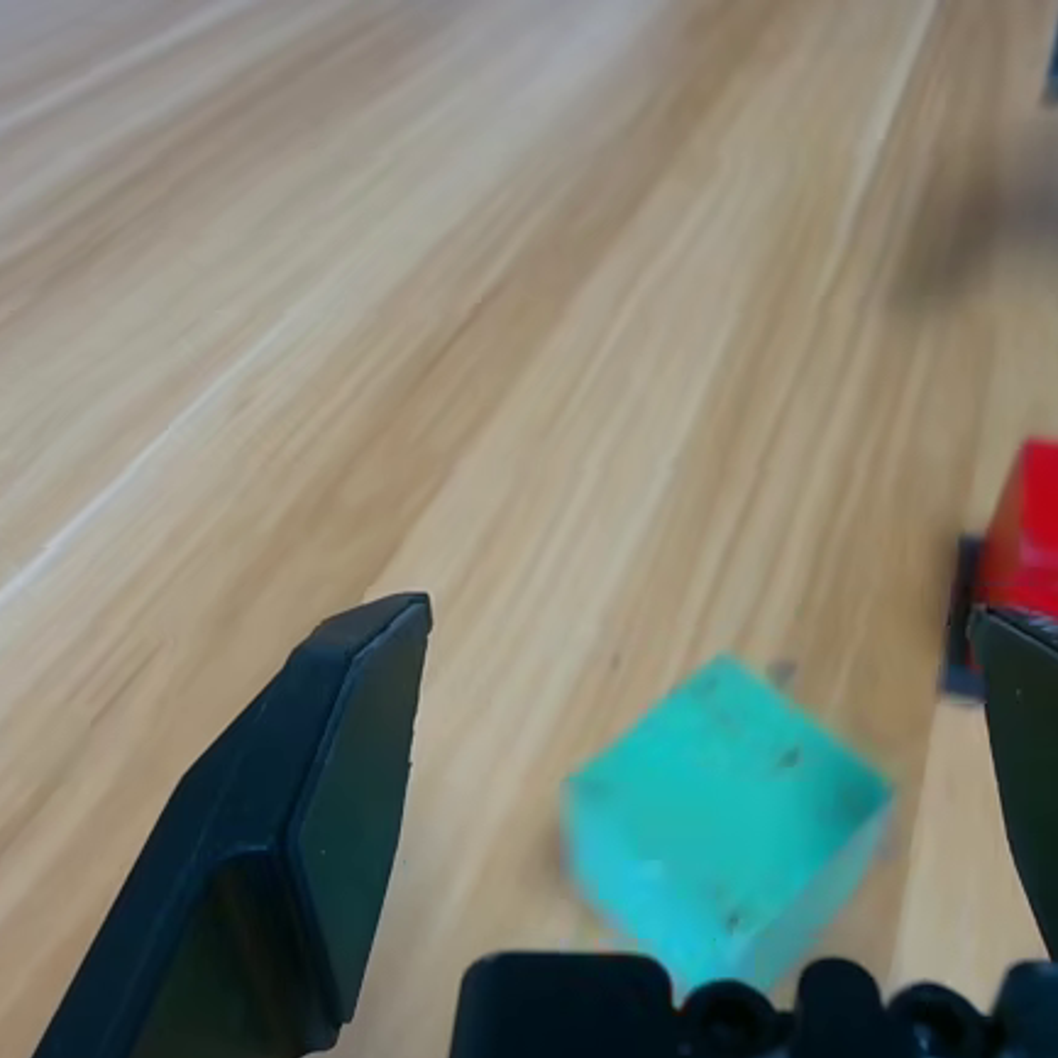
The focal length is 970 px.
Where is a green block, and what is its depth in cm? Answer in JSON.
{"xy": [722, 829], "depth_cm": 15.3}
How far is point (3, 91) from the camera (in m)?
0.474
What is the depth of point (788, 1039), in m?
0.061
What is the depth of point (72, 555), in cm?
25.1
